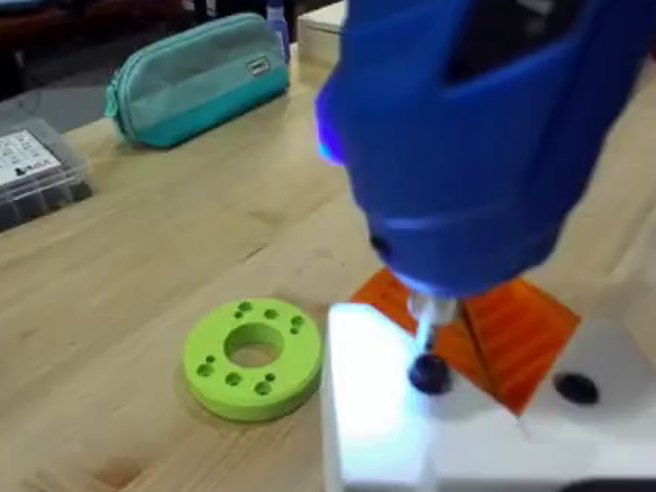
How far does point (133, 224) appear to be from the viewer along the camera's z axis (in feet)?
1.62

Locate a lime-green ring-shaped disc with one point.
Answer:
[255, 361]

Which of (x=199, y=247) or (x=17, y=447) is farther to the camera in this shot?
(x=199, y=247)

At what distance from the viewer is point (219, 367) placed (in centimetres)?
34.5

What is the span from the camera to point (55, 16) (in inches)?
52.30

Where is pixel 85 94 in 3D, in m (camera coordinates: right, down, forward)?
(-0.651, -0.405, 1.489)

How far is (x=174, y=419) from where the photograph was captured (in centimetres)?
34.0

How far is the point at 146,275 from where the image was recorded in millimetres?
443

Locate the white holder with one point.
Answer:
[492,438]

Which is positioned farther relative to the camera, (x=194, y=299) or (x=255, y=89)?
(x=255, y=89)

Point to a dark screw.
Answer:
[427, 374]

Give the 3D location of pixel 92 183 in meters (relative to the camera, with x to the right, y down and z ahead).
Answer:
(-0.231, -0.061, 0.548)

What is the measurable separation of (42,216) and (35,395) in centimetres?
20.8

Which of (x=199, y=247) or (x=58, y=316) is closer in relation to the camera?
(x=58, y=316)

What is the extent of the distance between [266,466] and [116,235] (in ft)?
0.85

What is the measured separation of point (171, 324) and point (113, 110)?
0.28 m

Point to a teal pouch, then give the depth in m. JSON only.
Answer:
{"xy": [197, 74], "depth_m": 0.618}

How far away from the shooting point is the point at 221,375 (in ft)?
1.12

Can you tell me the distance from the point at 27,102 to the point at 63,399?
1.35 meters

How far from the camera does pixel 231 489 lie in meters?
0.31

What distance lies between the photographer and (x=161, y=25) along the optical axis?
297.0 centimetres
